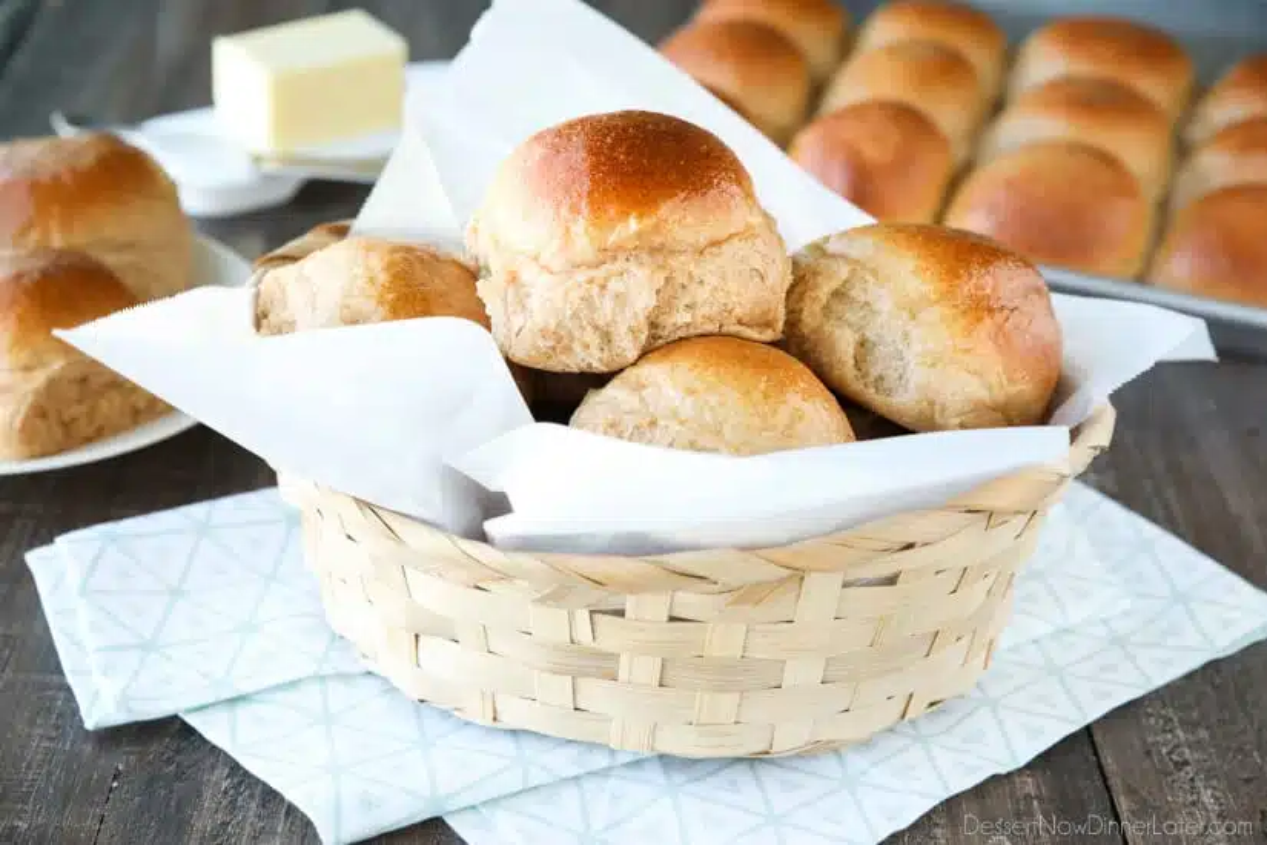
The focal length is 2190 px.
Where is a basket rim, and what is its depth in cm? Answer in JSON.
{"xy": [690, 563], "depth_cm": 54.1}
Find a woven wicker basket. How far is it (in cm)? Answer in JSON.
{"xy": [687, 622], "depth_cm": 56.4}
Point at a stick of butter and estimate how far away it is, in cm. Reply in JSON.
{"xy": [309, 82], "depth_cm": 97.2}
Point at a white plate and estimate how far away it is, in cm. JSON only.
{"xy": [271, 185], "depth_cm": 96.2}
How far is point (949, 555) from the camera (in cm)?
57.0
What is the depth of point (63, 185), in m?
0.818
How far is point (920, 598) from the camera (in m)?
0.579
